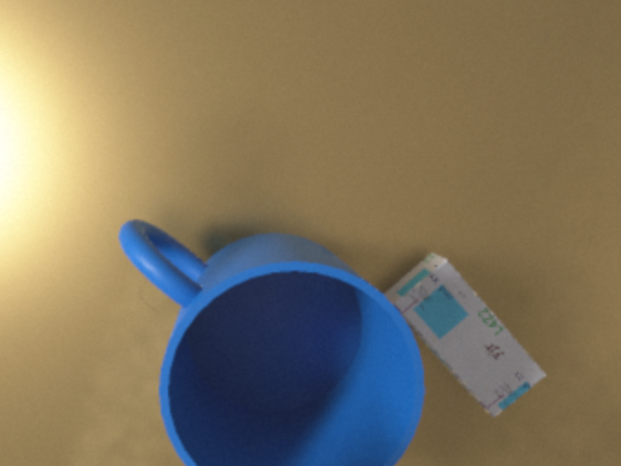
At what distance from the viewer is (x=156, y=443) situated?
276 mm

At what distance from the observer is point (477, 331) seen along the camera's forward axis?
10.62 inches

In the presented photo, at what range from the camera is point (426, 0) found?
272 millimetres

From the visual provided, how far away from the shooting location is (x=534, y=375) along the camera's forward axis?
276 mm

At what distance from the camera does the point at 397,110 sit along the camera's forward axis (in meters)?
0.275

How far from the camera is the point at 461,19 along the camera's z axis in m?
0.275

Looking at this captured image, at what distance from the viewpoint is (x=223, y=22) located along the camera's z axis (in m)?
0.260

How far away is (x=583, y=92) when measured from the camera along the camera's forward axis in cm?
28.6
